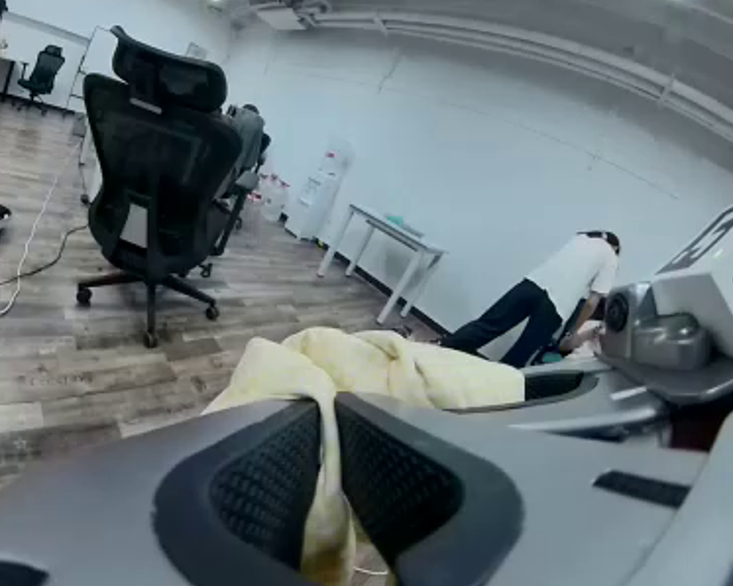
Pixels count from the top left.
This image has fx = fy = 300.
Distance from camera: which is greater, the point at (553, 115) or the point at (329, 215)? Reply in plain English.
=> The point at (329, 215) is more distant.
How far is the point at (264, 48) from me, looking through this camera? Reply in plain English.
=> Close to 3.88 m.
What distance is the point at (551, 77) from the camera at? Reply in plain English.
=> I'd say 2.19 m.
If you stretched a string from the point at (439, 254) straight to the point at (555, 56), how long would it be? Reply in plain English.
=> That's roughly 1.96 m.
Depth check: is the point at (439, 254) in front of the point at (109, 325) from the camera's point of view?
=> no
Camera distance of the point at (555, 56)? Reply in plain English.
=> About 1.81 m.
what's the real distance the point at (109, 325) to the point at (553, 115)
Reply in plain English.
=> The distance is about 3.52 m.
